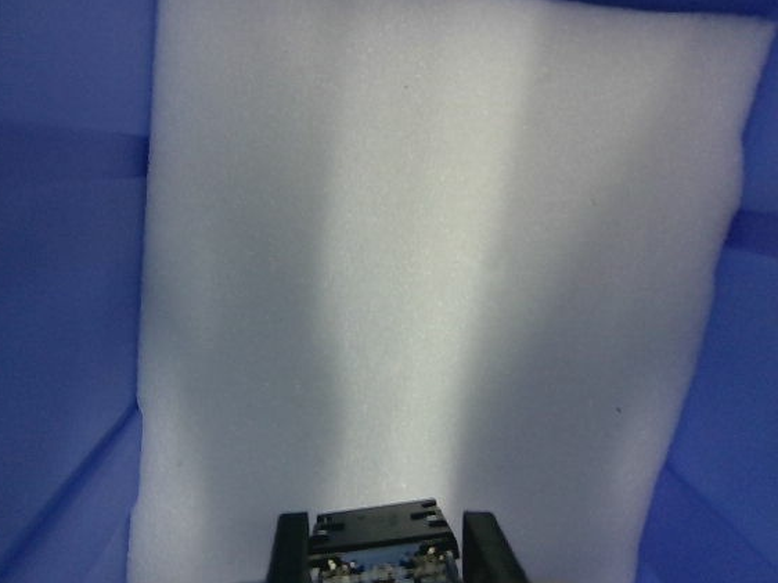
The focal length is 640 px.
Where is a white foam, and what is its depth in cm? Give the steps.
Pixel: (440, 208)
Endpoints: (145, 297), (702, 326)
Span in the image = sqrt((702 - 145)**2 + (326 - 297)**2) = 558 px
Physical span ~ 17.3 cm
Depth = focal length * physical span / span in the image = 640 * 17.3 / 558 = 19.8 cm
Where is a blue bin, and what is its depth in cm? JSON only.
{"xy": [22, 83], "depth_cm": 11.5}
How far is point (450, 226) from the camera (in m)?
0.19
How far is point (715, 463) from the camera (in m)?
0.19
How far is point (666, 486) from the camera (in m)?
0.21
